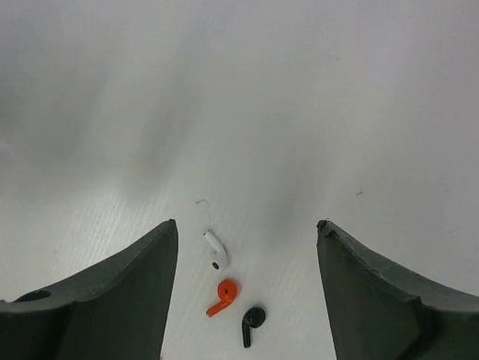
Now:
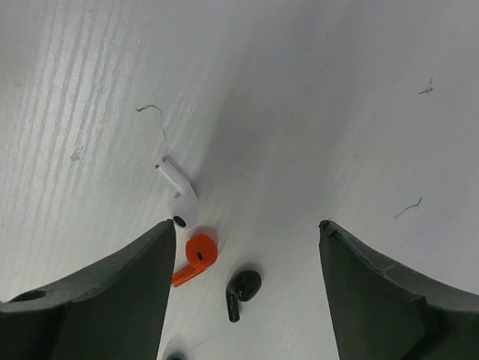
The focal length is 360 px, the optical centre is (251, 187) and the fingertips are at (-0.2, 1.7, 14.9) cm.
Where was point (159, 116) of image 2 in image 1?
[207, 206]
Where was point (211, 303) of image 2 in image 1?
[232, 332]
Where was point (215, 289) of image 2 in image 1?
[235, 321]
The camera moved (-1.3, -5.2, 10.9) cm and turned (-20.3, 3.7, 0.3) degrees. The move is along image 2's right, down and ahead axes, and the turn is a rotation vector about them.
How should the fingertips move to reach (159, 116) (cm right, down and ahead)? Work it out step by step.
Match in image 1: (207, 206)
Lens distortion: small
Corrected for the turn = (207, 206) rotated by (20.3, -3.7, -0.3) degrees = (180, 75)
Shift in y = 75 - 116 = -41 px
Pixels from centre = 75 - 187 = -112 px
Depth = (focal length * move down - pixels from centre * move ahead) / shift = (360 * (-5.2) - (-112) * 10.9) / (-41) = (-1872 - (-1220.8)) / (-41) = -651.2 / (-41) = 15.9 cm
Right of the camera = (x - centre x) * depth / focal length = (159 - 251) * 15.9 / 360 = -4.1 cm
Down from the camera = (y - centre y) * depth / focal length = (116 - 187) * 15.9 / 360 = -3.1 cm
Offset = (right, down, depth) - fingertips = (-4.1, -3.1, 15.9) - (-0.2, 1.7, 14.9) = (-3.9, -4.8, 1.0) cm
Would closing now pinch that exact spot? no
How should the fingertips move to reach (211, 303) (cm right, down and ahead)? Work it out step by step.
Match in image 1: (232, 332)
Lens distortion: small
Corrected for the turn = (232, 332) rotated by (20.3, -3.7, -0.3) degrees = (211, 198)
Shift in y = 198 - 303 = -105 px
Pixels from centre = 198 - 187 = 11 px
Depth = (focal length * move down - pixels from centre * move ahead) / shift = (360 * (-5.2) - 11 * 10.9) / (-105) = (-1872 - 119.9) / (-105) = -1991.9 / (-105) = 19.0 cm
Right of the camera = (x - centre x) * depth / focal length = (211 - 251) * 19.0 / 360 = -2.1 cm
Down from the camera = (y - centre y) * depth / focal length = (303 - 187) * 19.0 / 360 = 6.1 cm
Offset = (right, down, depth) - fingertips = (-2.1, 6.1, 19.0) - (-0.2, 1.7, 14.9) = (-1.9, 4.4, 4.1) cm
Would closing now pinch that exact spot? no
